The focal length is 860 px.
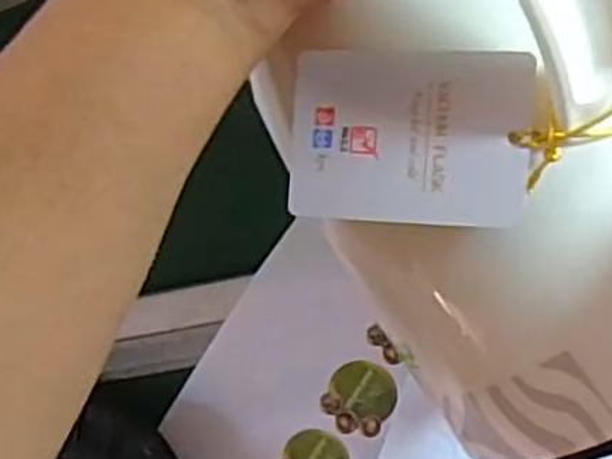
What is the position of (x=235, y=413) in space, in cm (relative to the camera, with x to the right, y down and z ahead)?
(-3.6, 9.3, 43.2)

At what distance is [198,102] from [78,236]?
49 millimetres

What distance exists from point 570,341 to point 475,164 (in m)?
0.059

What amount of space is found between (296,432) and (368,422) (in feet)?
0.122

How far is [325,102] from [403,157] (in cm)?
2.9

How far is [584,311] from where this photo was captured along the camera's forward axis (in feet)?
0.808

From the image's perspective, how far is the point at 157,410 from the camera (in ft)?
1.437

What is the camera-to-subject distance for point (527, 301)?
248 millimetres

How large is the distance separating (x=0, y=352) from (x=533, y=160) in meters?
0.151

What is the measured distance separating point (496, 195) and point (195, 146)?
0.086 m

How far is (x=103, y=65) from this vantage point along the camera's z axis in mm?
222

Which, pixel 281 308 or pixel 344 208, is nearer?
pixel 344 208

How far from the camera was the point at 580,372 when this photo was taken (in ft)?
0.822

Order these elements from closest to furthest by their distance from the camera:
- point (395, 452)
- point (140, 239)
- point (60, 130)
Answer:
1. point (60, 130)
2. point (140, 239)
3. point (395, 452)

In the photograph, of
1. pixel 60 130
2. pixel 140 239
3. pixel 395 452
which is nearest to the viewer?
pixel 60 130

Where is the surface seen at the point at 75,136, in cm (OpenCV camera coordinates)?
(-5.9, -2.4, 22.0)

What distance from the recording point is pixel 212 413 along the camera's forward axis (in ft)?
1.424

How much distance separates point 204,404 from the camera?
433 millimetres

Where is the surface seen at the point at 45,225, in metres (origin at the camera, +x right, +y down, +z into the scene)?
(-0.066, -0.001, 0.217)

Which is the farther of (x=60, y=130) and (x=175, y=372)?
(x=175, y=372)

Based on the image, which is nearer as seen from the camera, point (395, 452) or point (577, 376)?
point (577, 376)

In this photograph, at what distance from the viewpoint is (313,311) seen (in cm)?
42.0

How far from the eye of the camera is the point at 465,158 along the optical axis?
0.245 m
